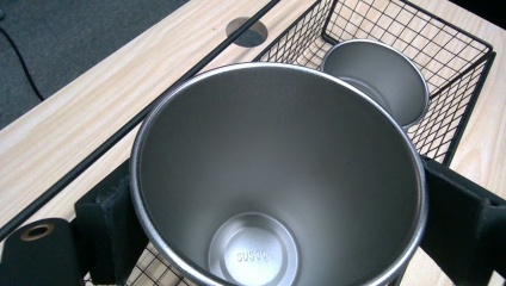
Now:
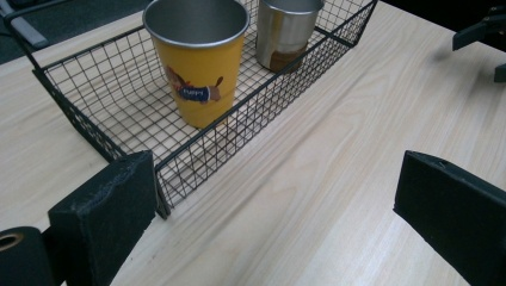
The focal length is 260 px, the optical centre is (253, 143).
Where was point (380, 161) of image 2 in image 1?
out of view
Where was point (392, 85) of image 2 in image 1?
[485, 167]
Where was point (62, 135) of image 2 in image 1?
out of view
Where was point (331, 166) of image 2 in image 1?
out of view
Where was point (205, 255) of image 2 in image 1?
out of view
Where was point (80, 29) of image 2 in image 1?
out of view
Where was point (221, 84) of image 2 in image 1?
out of view
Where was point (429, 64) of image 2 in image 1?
out of view
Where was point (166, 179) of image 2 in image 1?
out of view
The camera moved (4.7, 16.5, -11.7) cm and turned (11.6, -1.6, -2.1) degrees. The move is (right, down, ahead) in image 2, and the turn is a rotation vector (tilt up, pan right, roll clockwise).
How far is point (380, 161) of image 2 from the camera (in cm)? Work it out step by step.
Same point in image 1: out of view, so can't triangulate
Estimated depth ≈ 28.2 cm
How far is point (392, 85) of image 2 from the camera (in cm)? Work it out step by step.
Same point in image 1: (485, 167)
Lens distortion: small
Without the rotation = (485, 167) rotated by (-11.6, 1.6, 2.1) degrees = (507, 233)
Disparity in y = 233 − 85 = 148 px
Pixels from centre = 233 − 143 = 90 px
Depth = (focal length × move down − pixels from centre × move ahead) ÷ disparity = (260 × 16.5 − 90 × (-11.7)) ÷ 148 = (4290 − (-1053)) ÷ 148 = 5343 ÷ 148 = 36.1 cm
